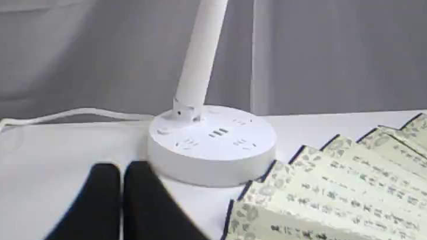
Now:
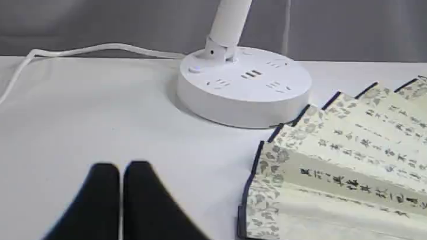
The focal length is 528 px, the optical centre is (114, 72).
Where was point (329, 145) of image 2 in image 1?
[297, 200]
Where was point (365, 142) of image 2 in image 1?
[331, 194]
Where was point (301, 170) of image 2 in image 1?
[271, 227]
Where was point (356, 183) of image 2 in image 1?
[325, 237]
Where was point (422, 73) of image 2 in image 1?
[381, 122]
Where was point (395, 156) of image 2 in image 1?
[361, 207]
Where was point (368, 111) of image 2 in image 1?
[333, 163]
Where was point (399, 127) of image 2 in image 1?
[362, 177]
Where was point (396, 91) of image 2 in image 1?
[358, 142]
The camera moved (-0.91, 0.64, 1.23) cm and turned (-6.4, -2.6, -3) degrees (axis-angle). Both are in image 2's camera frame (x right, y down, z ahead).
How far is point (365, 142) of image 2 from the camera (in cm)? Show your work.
Same point in image 1: (331, 194)
Lens distortion: small
Without the rotation = (331, 194) rotated by (6.4, 2.6, 3) degrees = (350, 147)
Shift in x = 350 - 365 = -15 px
Pixels from centre = 350 - 114 = 236 px
Depth = (focal length * move right - pixels from centre * move ahead) / shift = (528 * (-0.91) - 236 * 1.23) / (-15) = (-480.48 - 290.28) / (-15) = -770.76 / (-15) = 51.4 cm
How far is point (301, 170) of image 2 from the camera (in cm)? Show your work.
Same point in image 1: (271, 227)
Lens distortion: small
Without the rotation = (271, 227) rotated by (6.4, 2.6, 3) degrees = (286, 175)
Shift in x = 286 - 301 = -15 px
Pixels from centre = 286 - 114 = 172 px
Depth = (focal length * move right - pixels from centre * move ahead) / shift = (528 * (-0.91) - 172 * 1.23) / (-15) = (-480.48 - 211.56) / (-15) = -692.04 / (-15) = 46.1 cm
